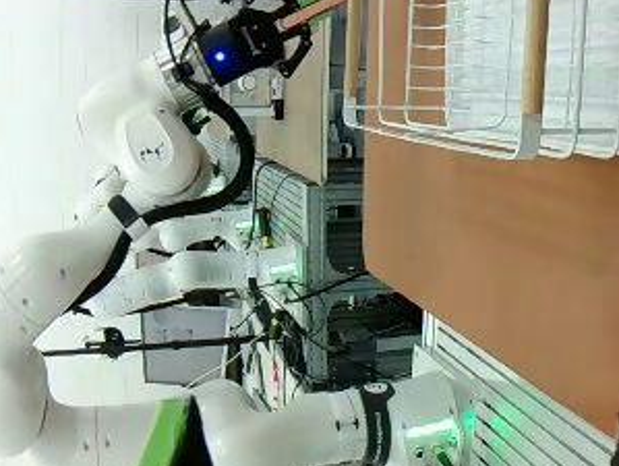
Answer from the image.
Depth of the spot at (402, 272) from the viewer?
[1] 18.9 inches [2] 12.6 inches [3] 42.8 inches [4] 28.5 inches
[3] 42.8 inches
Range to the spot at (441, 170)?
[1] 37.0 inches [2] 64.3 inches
[1] 37.0 inches
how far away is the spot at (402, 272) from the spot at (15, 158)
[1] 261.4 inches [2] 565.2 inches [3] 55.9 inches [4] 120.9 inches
[4] 120.9 inches
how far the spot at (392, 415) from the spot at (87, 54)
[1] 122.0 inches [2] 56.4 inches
[1] 122.0 inches
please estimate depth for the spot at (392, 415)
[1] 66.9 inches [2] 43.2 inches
[2] 43.2 inches
